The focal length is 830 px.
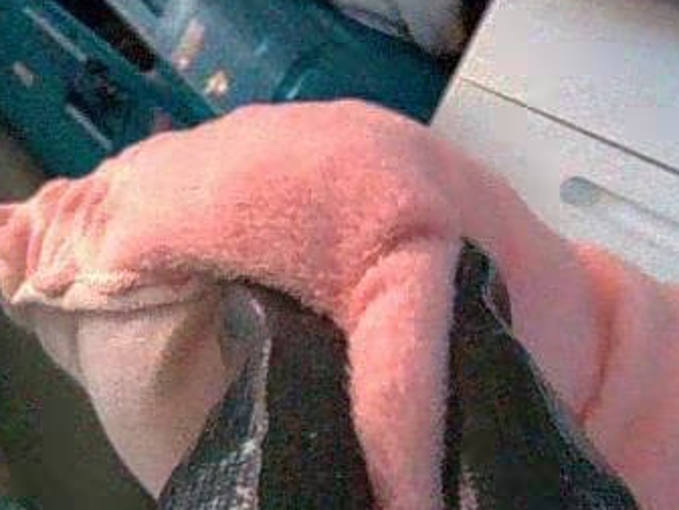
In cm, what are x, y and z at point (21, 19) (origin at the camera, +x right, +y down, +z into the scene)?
(-35.3, -26.1, 89.2)

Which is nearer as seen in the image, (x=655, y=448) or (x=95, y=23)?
(x=655, y=448)

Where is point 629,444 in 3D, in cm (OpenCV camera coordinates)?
(3.8, 2.5, 11.1)

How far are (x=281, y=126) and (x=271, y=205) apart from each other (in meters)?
0.01

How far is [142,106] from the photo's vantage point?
29.30 inches

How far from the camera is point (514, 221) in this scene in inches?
4.70

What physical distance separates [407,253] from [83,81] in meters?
0.80

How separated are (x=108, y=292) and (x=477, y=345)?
0.06 m

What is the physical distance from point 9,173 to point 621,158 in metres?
0.66

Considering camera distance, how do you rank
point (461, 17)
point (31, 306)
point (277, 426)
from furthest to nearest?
1. point (461, 17)
2. point (31, 306)
3. point (277, 426)

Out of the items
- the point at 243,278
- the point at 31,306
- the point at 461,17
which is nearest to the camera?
the point at 243,278

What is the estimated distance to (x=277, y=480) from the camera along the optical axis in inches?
2.40

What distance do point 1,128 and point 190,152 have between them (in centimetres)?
94.2

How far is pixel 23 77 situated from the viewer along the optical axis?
2.965ft

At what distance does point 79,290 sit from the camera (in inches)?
4.84

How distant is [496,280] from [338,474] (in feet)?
0.10

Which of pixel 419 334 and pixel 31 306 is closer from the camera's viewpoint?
pixel 419 334

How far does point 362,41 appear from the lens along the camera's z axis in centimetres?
71.1

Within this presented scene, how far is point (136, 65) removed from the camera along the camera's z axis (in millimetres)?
755

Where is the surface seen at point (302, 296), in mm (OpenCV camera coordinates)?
(-4, 4, 83)

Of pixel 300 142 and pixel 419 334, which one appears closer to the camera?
pixel 419 334

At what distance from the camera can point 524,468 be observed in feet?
0.20

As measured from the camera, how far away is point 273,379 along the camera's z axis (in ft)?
0.23
